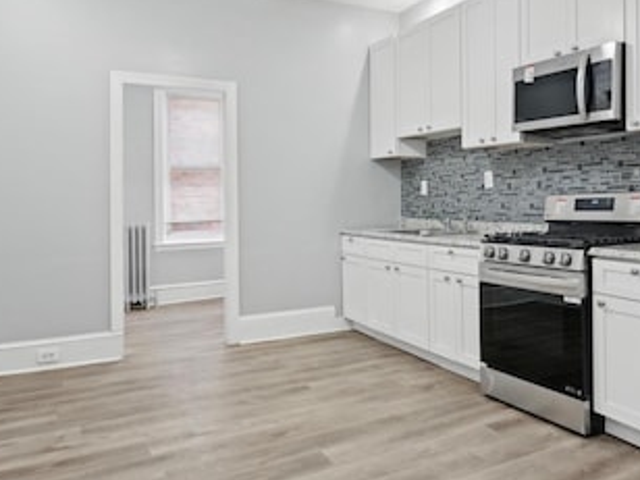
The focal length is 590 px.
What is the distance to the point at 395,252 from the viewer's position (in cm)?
451

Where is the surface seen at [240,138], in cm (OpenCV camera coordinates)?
(-64, -87, 504)

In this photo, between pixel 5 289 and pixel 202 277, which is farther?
pixel 202 277

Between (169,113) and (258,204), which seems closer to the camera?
(258,204)

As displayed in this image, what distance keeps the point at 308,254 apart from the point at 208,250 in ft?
7.92

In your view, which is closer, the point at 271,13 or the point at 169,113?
the point at 271,13

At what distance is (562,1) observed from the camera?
3203 millimetres

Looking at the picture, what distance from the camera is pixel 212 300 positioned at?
733 cm

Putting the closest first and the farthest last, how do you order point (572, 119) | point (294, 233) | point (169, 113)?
point (572, 119)
point (294, 233)
point (169, 113)

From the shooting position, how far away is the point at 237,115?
16.4ft

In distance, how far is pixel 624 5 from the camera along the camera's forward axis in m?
2.83

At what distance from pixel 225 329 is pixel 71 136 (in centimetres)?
197

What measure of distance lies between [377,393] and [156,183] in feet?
14.7

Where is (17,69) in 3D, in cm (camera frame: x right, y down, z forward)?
(-208, -122, 439)

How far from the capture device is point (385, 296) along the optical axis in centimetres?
467

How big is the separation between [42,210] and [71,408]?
60.8 inches

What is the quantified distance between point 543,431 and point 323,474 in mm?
1162

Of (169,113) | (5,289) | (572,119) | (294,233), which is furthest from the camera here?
(169,113)

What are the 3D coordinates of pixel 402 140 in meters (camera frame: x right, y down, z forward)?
(0.73, -0.88, 5.01)

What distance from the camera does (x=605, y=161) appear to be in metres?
3.37

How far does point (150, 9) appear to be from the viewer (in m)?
4.71

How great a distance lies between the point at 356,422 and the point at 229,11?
3491mm

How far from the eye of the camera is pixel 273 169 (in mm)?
5179
